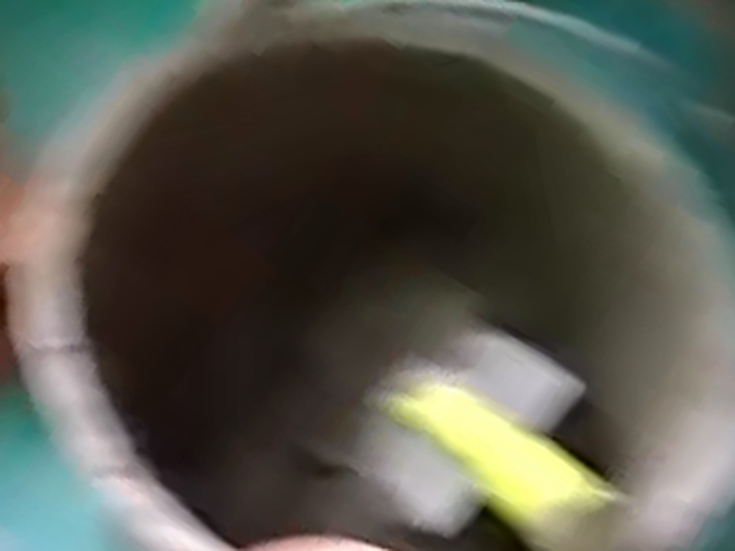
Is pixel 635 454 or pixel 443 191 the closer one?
pixel 635 454

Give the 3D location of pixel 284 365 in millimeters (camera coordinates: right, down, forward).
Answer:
(-48, 52, 888)

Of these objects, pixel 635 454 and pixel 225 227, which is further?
pixel 225 227

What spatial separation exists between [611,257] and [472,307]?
0.446 ft

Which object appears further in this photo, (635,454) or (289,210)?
(289,210)

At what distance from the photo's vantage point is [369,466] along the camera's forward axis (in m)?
0.784

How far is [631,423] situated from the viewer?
2.394 feet

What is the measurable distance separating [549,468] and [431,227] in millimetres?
243

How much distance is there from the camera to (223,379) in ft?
2.891

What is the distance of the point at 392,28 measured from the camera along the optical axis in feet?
2.516

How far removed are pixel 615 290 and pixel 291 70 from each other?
19.9 cm

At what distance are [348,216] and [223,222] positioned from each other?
0.069 meters

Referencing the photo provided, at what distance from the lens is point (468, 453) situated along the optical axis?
66.8 cm

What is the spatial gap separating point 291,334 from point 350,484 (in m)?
0.125

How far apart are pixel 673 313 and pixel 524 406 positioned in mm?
83

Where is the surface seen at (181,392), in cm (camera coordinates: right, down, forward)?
(-10.6, 6.7, 87.8)

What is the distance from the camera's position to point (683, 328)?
28.06 inches

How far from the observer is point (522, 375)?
755 millimetres

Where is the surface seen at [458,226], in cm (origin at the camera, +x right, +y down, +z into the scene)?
(5.0, -2.7, 86.5)

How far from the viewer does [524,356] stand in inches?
30.28

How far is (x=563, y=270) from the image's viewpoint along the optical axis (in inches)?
31.28
